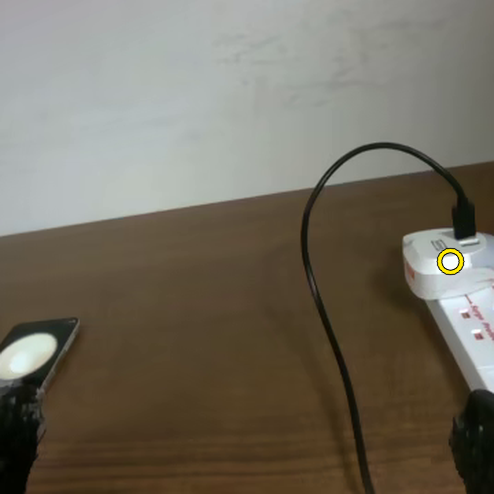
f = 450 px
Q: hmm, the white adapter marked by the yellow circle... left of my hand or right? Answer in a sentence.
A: To reach the white adapter marked by the yellow circle, the hand has to go right.
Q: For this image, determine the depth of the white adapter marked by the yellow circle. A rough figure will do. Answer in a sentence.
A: The distance between the camera and the white adapter marked by the yellow circle comes out to 324 mm.
